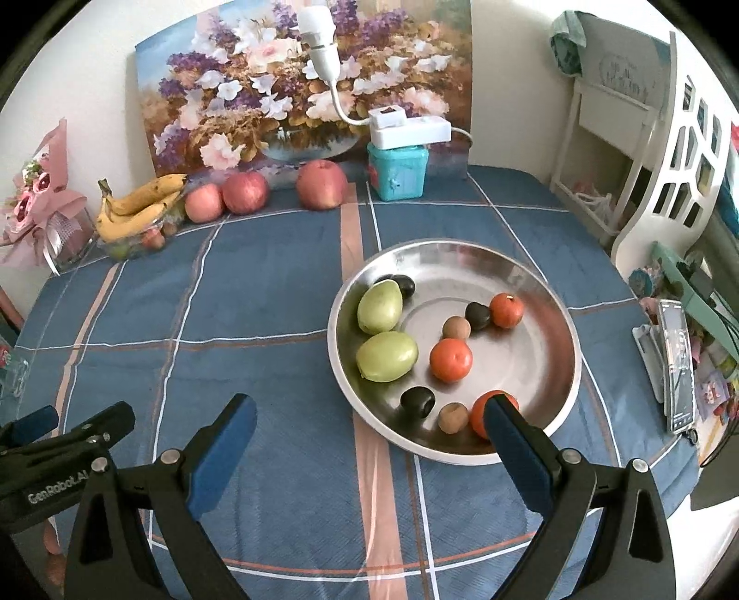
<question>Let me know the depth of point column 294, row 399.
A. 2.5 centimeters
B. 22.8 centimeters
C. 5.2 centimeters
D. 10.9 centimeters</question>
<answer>B.</answer>
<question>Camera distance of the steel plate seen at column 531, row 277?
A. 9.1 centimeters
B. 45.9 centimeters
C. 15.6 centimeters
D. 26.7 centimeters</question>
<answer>D.</answer>
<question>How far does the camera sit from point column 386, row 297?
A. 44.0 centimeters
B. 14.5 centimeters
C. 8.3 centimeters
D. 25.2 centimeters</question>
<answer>D.</answer>
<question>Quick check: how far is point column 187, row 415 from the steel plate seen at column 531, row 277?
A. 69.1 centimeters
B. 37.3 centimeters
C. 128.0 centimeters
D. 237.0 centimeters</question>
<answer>B.</answer>
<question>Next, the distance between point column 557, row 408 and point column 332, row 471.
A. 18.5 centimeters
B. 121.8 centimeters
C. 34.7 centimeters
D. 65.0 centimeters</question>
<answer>A.</answer>
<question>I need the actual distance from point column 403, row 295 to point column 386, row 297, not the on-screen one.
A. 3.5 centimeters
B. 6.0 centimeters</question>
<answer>A.</answer>
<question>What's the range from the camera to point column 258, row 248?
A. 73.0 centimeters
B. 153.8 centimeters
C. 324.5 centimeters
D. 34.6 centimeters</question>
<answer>D.</answer>
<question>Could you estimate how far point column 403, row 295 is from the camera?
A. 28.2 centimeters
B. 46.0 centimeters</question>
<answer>A.</answer>
